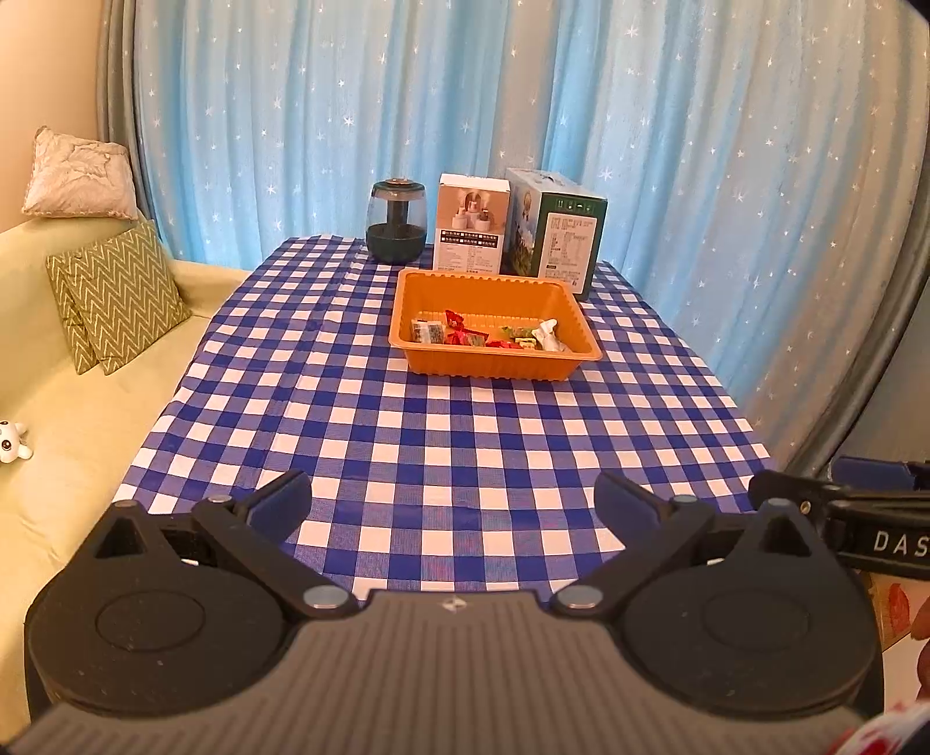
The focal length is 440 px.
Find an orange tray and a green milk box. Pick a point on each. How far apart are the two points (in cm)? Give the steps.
Orange tray: pixel (492, 302), depth: about 70.6 cm
Green milk box: pixel (557, 218), depth: about 72.1 cm
Offset in the image plane: about 19.6 cm
Depth offset = 72.1 - 70.6 = 1.5 cm
Total distance = sqrt(offset in the image plane^2 + depth offset^2) = sqrt(19.6^2 + 1.5^2) = 19.7 cm
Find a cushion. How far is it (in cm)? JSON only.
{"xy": [121, 284], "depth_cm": 90.2}
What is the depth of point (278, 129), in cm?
102.5
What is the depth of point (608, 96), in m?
0.830
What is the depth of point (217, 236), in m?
1.261
